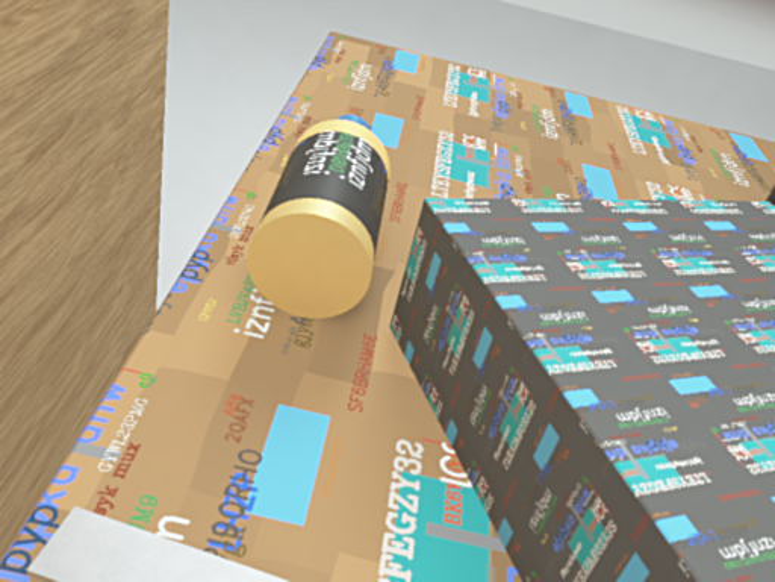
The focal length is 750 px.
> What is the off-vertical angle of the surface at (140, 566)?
90°
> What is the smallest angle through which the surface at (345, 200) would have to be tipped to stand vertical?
70°
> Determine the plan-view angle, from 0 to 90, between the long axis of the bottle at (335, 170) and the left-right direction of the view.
85°
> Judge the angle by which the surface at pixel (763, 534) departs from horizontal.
0°
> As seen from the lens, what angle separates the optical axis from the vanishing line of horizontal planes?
35°
